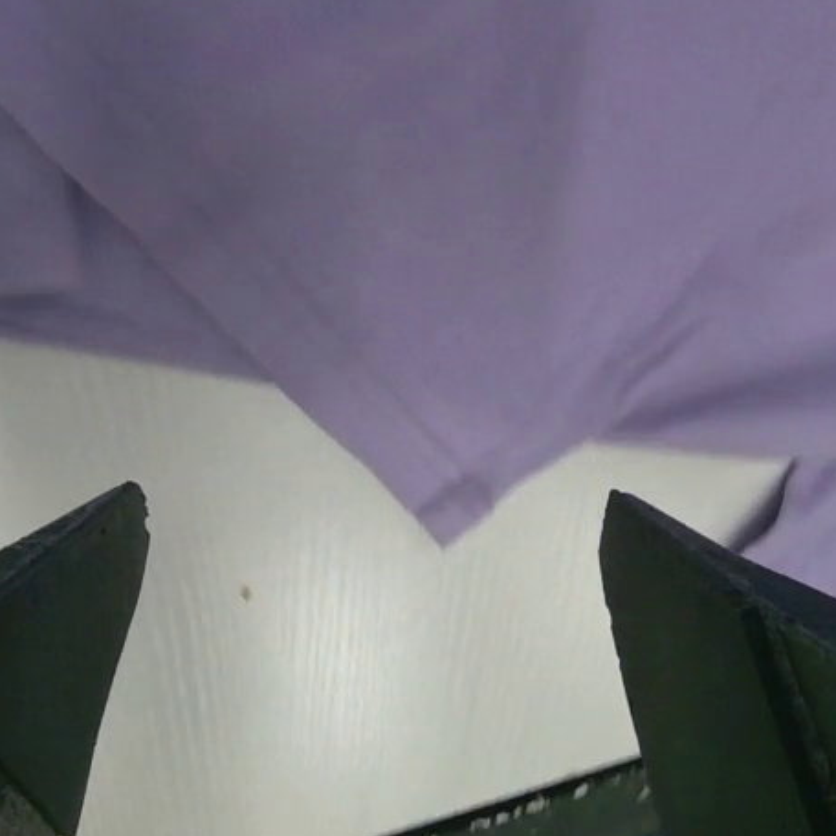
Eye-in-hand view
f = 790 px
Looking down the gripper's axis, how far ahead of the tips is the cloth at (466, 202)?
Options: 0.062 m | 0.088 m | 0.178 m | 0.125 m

0.088 m

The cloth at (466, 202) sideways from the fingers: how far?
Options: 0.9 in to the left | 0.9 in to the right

0.9 in to the right

